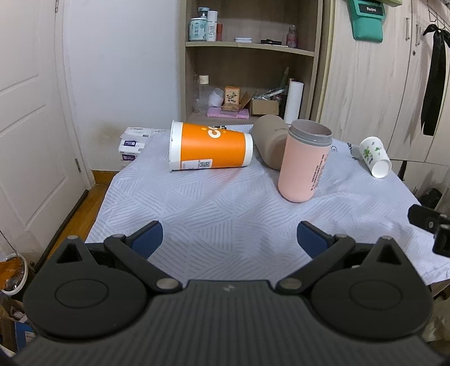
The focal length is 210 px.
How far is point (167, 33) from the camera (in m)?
0.874
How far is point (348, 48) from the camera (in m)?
0.529
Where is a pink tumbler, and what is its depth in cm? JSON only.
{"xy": [308, 141], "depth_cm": 24.1}
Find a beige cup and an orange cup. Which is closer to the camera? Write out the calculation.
Beige cup: at (269, 131), depth ≈ 35.7 cm
Orange cup: at (197, 146), depth ≈ 32.0 cm
Depths: 32.0 < 35.7
Closer: orange cup
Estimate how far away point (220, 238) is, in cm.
23.9
